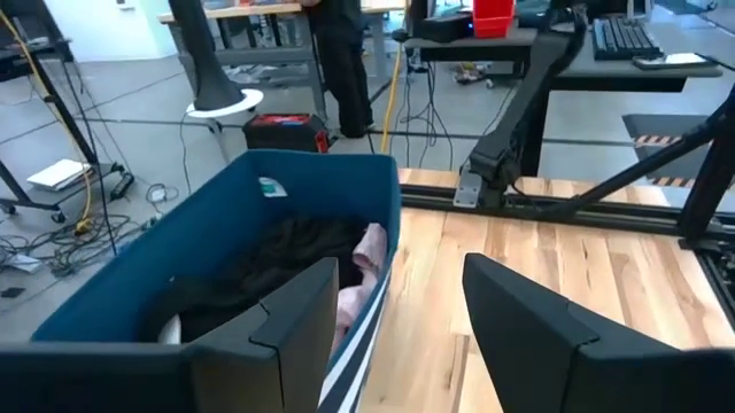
Q: Please identify which of the point at x=300, y=79 and the point at x=192, y=45 is nearest the camera.
A: The point at x=192, y=45.
Q: Less than 3 m between the lens and the point at x=17, y=295? Yes or no?
A: Yes.
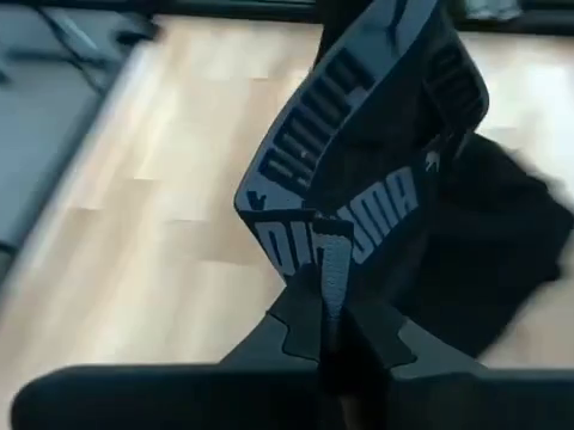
Q: Please identify which of the point at x=354, y=330 and the point at x=238, y=219 is nearest the camera.
A: The point at x=354, y=330.
Q: Less than 0.6 m between the lens and the point at x=7, y=346? Yes or no?
A: Yes.
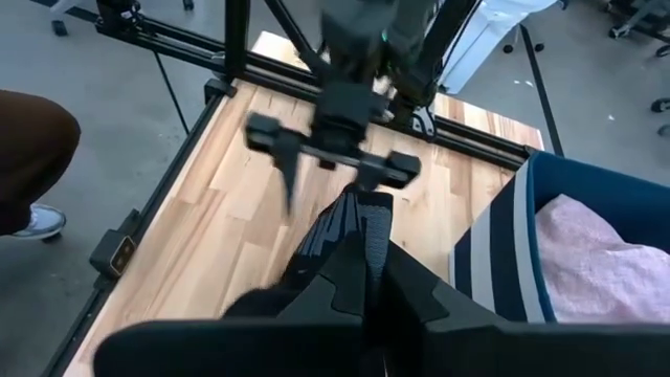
Q: Please identify which of the point at x=643, y=97 and the point at x=602, y=303 is nearest the camera.
A: The point at x=602, y=303.
Q: Less than 5 m between the lens and the point at x=578, y=154? Yes or no?
A: Yes.
